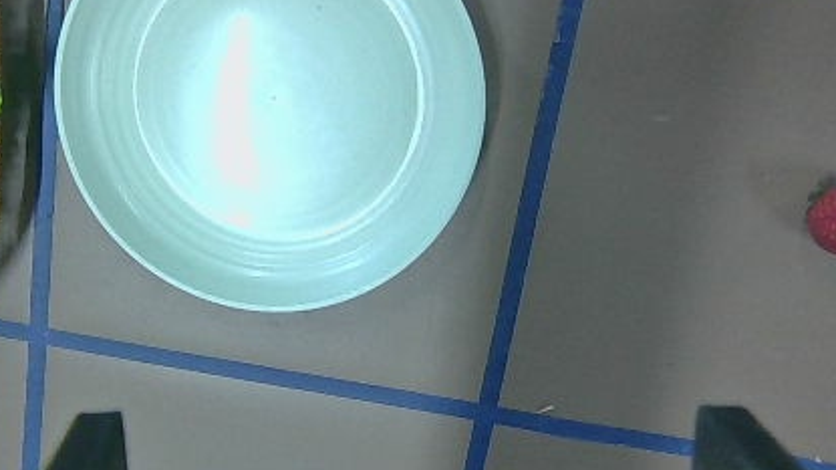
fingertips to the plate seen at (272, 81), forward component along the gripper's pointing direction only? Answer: 0.295 meters
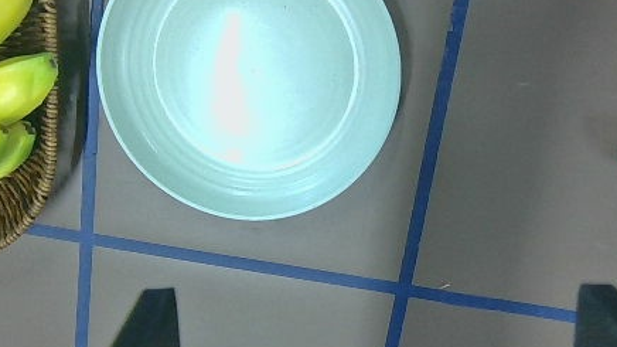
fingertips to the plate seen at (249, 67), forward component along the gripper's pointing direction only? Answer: 0.294 meters
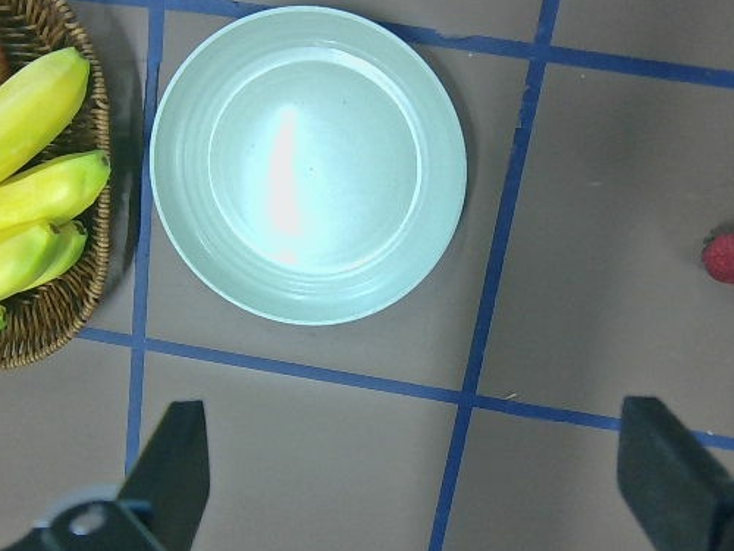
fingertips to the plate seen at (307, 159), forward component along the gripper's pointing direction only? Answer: 0.292 meters
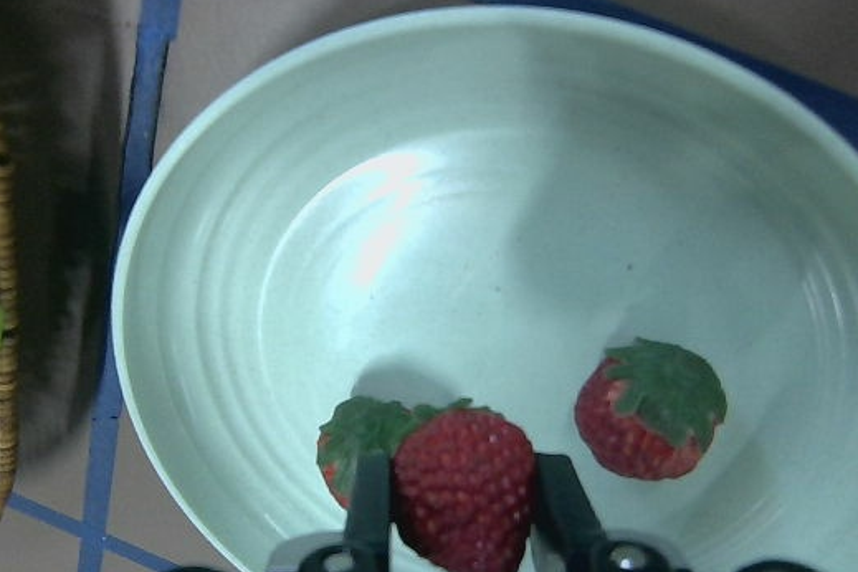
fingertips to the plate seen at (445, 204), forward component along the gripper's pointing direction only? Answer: 0.032 meters
